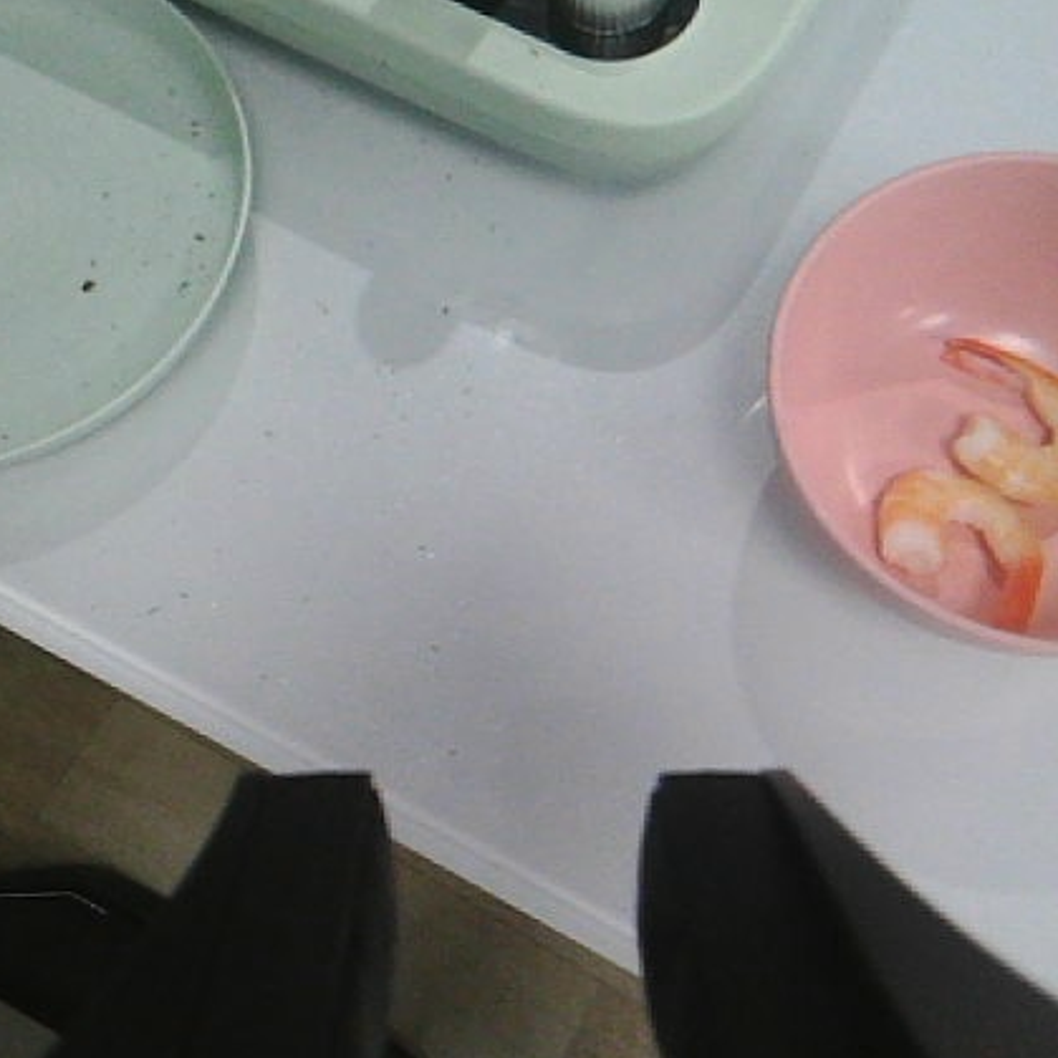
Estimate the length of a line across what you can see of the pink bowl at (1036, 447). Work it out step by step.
Real size ≈ 12.8 cm
Opposite edges: (1036, 155), (1036, 647)
Size in pixels = 647 - 155 = 492 px
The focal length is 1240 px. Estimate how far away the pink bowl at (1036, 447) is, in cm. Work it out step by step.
Depth = focal length · real size / size in pixels = 1240 · 12.8 / 492 = 32.3 cm
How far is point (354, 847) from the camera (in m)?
0.094
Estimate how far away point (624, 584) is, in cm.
35.6
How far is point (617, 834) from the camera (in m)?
0.334
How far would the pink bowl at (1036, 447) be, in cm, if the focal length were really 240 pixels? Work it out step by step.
Depth = focal length · real size / size in pixels = 240 · 12.8 / 492 = 6.2 cm
